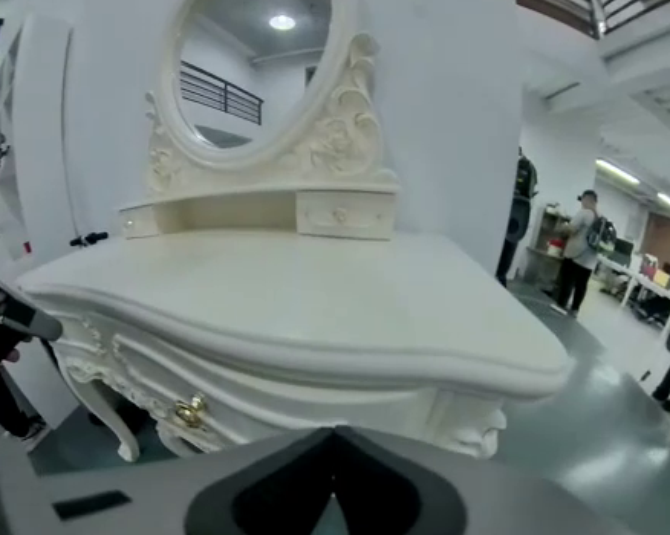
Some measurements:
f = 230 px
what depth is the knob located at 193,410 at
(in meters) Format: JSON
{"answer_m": 0.169}
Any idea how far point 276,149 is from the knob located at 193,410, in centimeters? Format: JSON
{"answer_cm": 50.5}
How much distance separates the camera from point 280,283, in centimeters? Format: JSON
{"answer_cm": 20.1}
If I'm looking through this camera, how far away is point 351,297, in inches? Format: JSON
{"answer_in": 7.0}
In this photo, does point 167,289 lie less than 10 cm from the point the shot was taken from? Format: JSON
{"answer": false}
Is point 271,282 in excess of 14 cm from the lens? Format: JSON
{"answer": true}
